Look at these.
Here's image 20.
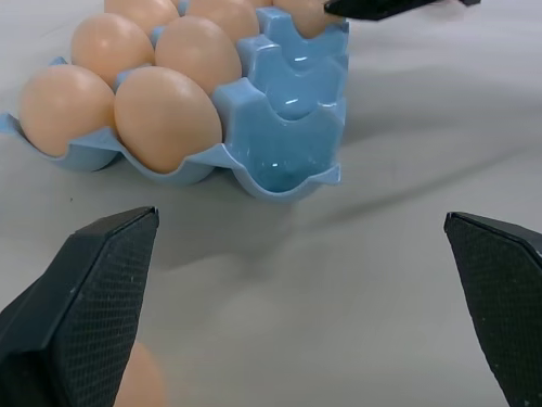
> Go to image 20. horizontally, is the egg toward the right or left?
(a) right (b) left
b
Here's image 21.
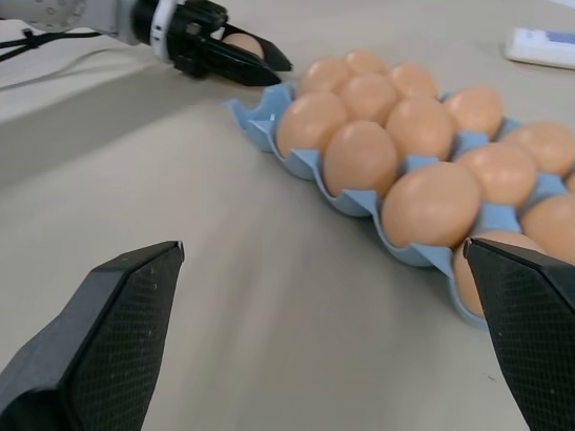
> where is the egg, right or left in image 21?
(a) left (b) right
b
